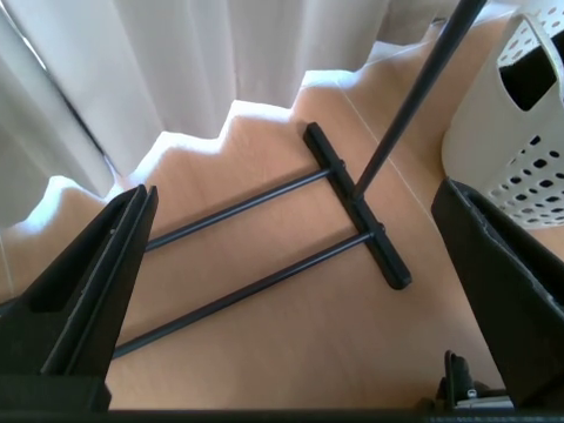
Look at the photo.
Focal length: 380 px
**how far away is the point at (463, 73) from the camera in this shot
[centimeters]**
102.9 centimeters

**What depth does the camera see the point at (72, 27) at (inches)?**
20.0 inches

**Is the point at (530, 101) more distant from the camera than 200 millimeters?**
yes

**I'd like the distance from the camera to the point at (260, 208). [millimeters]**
834 millimeters

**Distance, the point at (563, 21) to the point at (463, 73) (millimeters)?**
284 millimeters

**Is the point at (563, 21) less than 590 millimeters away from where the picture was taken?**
no

